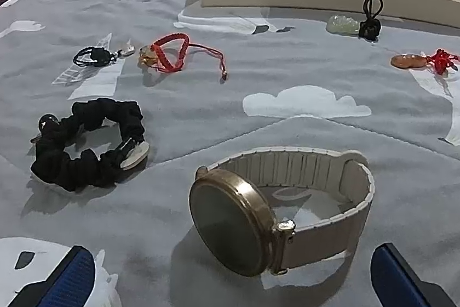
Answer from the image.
### Tell me the width of the watch near 235,221 in the real world. (in cm) Number only.
7.7

### In three-dimensional space, how far apart are the black scrunchie near 52,164 and the watch near 235,221, in cm? Number only.
9.9

### distance from camera to the cream strap near 341,174, in cm? Number only.
15.1

